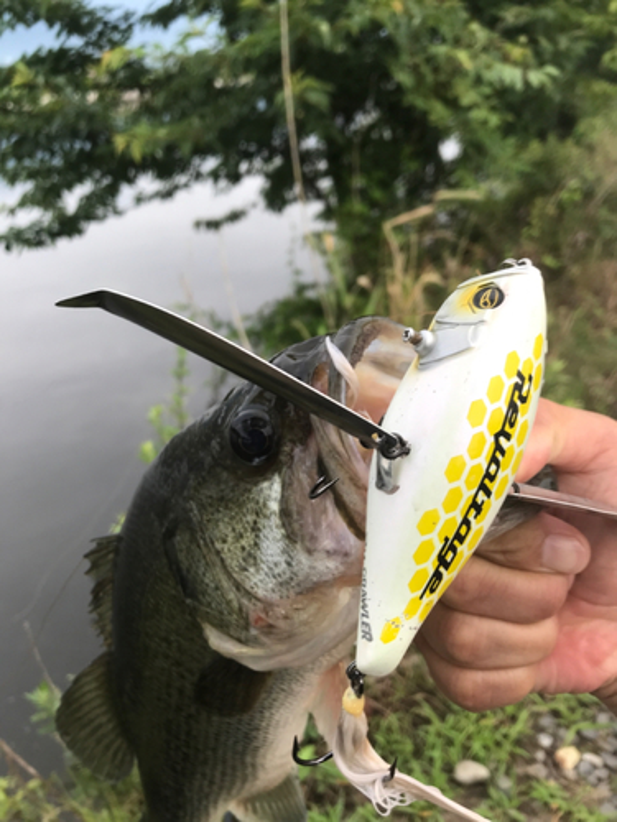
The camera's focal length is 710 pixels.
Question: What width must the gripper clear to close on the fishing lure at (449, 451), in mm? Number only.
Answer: 32

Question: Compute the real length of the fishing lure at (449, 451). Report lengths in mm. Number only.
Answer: 102

